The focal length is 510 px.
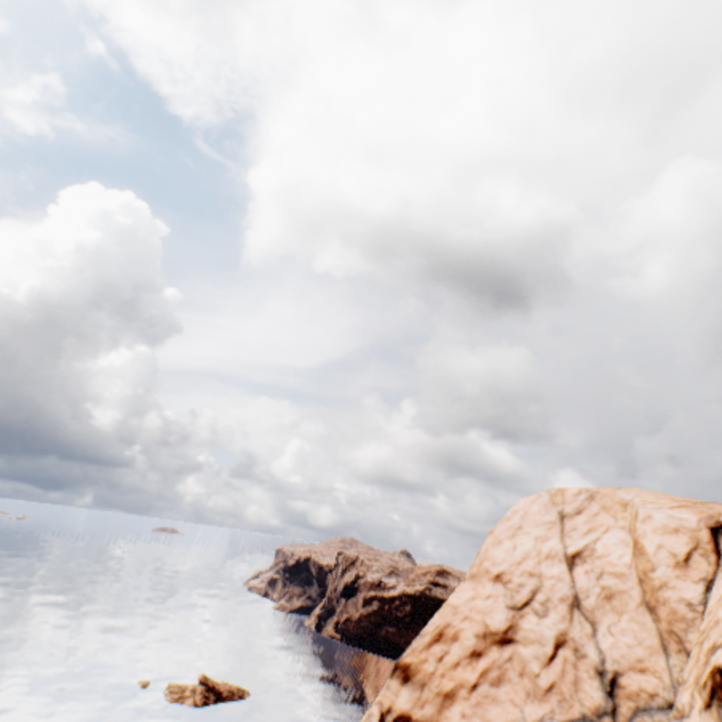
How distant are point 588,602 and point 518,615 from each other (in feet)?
21.0

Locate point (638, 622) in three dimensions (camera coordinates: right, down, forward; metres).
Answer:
(18.10, 16.95, 36.95)

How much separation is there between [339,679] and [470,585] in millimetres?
41549

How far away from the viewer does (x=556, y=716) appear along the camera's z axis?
127ft

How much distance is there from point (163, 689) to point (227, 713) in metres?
9.85

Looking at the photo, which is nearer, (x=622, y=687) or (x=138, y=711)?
(x=622, y=687)

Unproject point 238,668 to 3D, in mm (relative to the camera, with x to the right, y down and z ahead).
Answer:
(-18152, 44089, 78797)

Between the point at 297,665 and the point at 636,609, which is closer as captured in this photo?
the point at 636,609

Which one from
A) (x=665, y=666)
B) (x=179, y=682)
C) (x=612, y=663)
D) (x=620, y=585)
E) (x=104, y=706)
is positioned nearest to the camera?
(x=665, y=666)

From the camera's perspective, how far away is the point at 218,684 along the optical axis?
220 ft

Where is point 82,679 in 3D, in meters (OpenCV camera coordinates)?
(-34.20, 38.33, 65.12)

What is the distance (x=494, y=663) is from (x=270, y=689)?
4057 cm

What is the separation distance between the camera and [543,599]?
4488cm

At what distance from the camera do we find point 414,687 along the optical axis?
47529 mm

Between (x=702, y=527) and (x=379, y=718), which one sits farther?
(x=379, y=718)

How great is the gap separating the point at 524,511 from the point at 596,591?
1152cm

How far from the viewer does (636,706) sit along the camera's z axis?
34797mm

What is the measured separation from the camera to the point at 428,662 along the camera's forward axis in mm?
48024

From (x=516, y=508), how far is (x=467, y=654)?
13918 millimetres

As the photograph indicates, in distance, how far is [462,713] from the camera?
43546 millimetres

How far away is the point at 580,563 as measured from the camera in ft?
145

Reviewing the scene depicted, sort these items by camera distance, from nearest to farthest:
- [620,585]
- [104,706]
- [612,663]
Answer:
[612,663] < [620,585] < [104,706]

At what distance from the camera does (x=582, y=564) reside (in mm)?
44089
